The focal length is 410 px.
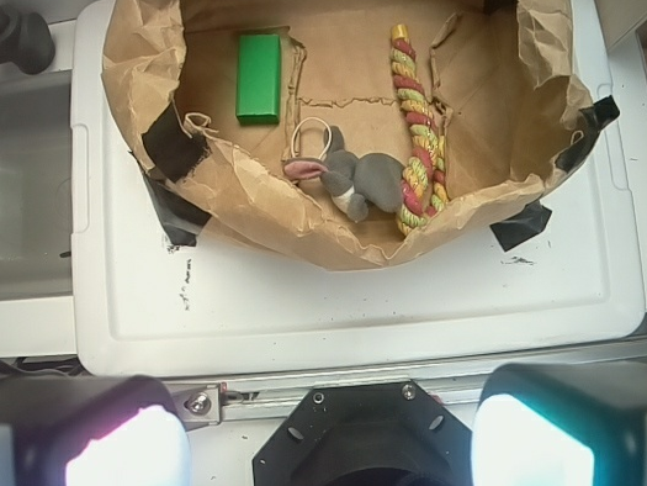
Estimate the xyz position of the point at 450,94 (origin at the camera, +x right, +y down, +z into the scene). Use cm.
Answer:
(9.2, -10.8, 29.7)

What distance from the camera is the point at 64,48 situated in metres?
0.32

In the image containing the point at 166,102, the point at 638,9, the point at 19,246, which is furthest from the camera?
the point at 19,246

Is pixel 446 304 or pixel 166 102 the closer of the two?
pixel 166 102

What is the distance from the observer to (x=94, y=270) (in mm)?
295

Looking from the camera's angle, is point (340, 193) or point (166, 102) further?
point (340, 193)

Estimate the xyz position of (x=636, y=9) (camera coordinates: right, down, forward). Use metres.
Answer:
(0.220, -0.165, 0.266)

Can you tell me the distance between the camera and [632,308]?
28.5 cm

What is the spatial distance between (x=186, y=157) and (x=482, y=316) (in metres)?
0.22

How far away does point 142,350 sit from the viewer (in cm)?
28.8

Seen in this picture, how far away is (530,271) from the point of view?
0.29m

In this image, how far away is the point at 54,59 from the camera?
0.32m

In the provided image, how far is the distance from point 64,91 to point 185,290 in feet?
0.65

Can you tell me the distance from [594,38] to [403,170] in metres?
0.20

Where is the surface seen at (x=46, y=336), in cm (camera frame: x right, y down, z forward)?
(-22.3, 7.4, 30.9)

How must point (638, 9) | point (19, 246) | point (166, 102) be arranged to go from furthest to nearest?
point (19, 246) > point (638, 9) > point (166, 102)

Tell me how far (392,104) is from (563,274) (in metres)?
0.17

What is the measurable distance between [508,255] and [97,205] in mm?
305

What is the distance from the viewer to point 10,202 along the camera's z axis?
0.35 m

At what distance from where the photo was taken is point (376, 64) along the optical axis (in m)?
0.30

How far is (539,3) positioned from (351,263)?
0.510 feet

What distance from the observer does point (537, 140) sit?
0.22 m

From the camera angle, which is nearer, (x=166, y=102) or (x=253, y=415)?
(x=166, y=102)
